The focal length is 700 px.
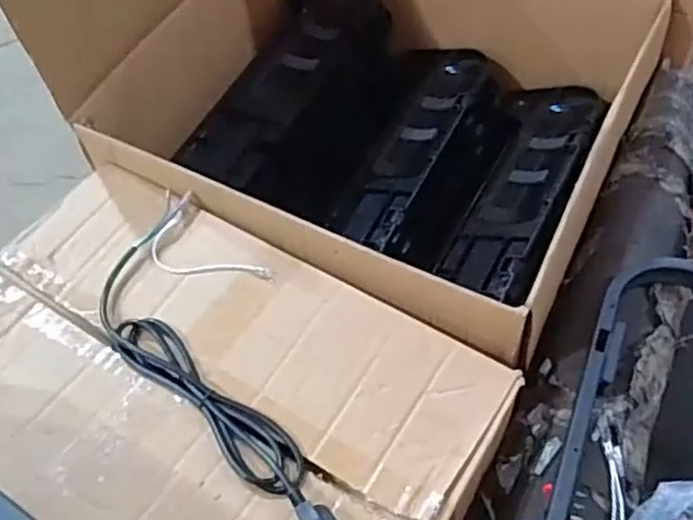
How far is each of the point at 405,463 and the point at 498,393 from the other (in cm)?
10.5

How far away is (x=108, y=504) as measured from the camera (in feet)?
1.953

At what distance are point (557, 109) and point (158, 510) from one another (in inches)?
29.54

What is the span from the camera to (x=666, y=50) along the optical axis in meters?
0.931

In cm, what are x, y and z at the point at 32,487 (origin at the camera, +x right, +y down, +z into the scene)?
(-27.0, 19.6, 60.4)

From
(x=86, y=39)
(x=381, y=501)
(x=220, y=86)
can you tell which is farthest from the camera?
(x=220, y=86)

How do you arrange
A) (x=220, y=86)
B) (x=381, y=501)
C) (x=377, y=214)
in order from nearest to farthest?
(x=381, y=501), (x=377, y=214), (x=220, y=86)

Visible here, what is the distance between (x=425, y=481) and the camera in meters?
0.582

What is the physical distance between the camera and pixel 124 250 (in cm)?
74.4

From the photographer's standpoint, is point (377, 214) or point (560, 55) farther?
point (560, 55)

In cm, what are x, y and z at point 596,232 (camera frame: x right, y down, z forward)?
(29.0, -3.2, 80.3)

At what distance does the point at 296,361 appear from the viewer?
2.189 feet

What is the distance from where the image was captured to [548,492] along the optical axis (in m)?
0.598

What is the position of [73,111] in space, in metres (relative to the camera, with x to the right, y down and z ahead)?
(-0.314, -0.170, 0.821)

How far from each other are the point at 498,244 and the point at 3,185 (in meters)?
1.761

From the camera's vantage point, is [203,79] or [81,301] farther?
[203,79]

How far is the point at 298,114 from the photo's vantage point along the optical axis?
0.949m

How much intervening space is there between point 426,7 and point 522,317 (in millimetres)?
629

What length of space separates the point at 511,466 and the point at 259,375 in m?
0.250

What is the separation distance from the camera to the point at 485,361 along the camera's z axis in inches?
25.01

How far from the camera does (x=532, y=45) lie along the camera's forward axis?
104.9 cm

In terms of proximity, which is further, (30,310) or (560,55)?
(560,55)

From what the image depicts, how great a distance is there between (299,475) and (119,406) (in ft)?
0.601
